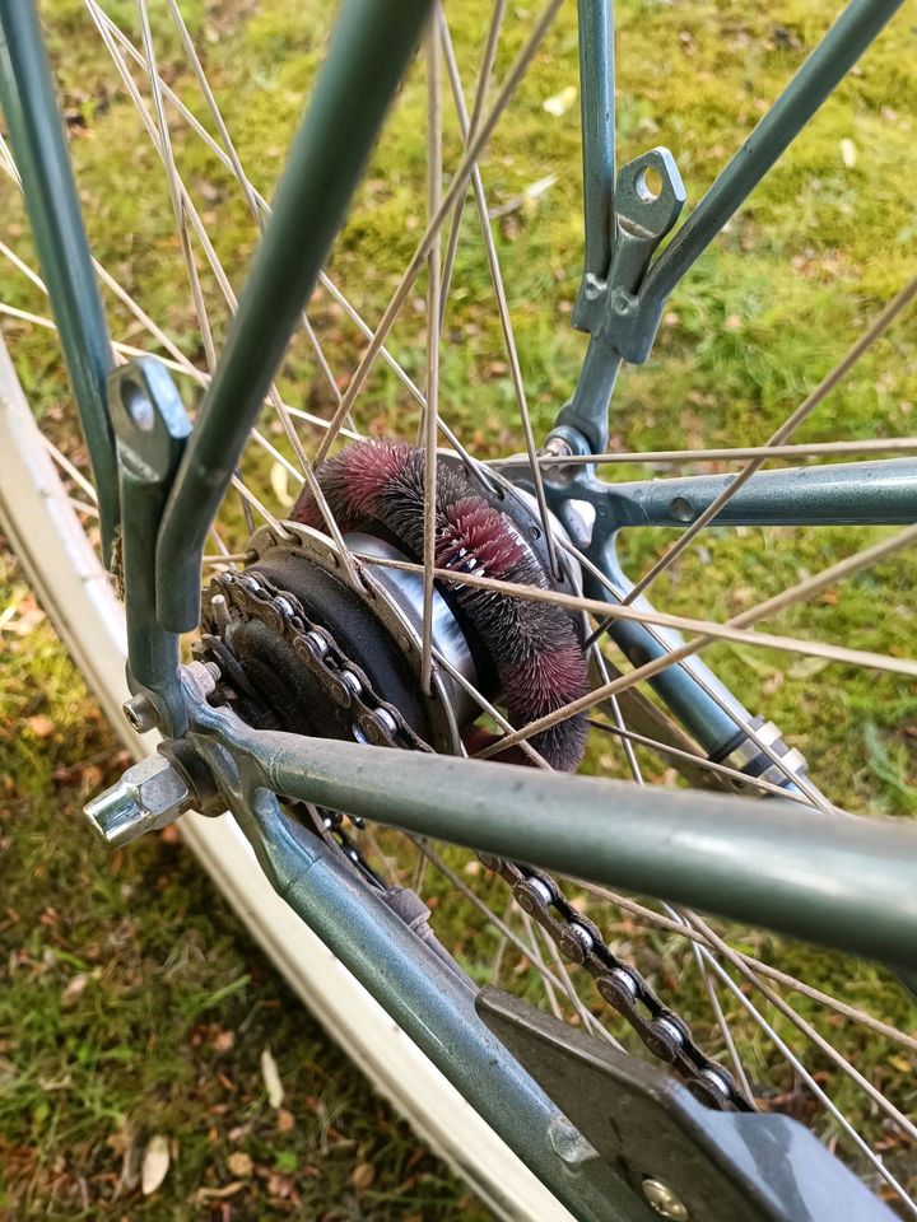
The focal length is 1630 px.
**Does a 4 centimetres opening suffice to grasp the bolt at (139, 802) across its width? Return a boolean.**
True

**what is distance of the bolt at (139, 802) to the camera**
39.4 centimetres

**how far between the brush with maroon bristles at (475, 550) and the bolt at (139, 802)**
10.2 centimetres

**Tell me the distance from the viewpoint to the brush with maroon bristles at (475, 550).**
40.4 centimetres

